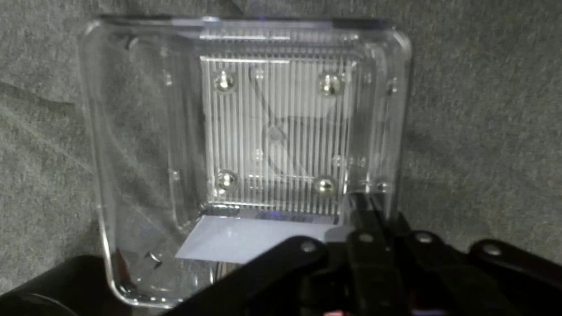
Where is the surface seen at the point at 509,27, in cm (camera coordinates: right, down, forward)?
(12.9, -7.3, 22.9)

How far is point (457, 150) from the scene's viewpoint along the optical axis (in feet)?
0.81

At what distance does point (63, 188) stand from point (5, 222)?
57 mm

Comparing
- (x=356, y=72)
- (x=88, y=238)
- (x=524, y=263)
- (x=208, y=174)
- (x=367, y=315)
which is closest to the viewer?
(x=367, y=315)

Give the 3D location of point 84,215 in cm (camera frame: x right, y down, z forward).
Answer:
(-13.7, 4.1, 29.3)

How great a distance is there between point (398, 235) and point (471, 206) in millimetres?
149

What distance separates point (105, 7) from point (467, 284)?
250mm

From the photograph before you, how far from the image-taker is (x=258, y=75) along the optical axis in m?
0.21

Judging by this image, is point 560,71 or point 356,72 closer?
point 356,72

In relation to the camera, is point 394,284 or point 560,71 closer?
point 394,284

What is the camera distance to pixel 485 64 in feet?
0.77

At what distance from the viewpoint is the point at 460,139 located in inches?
9.71

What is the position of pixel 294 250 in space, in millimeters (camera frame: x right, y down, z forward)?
(4, 27, 117)

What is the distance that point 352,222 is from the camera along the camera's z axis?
151mm

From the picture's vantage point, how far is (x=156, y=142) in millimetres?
237

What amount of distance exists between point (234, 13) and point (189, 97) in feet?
0.21

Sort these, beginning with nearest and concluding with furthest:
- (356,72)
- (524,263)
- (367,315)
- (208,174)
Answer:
(367,315), (524,263), (356,72), (208,174)

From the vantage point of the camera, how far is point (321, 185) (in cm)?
21.9

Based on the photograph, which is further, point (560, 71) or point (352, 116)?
point (560, 71)

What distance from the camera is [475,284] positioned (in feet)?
0.31

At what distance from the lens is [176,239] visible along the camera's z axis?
0.770ft

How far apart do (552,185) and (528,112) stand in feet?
0.16

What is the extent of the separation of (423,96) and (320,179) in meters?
0.08
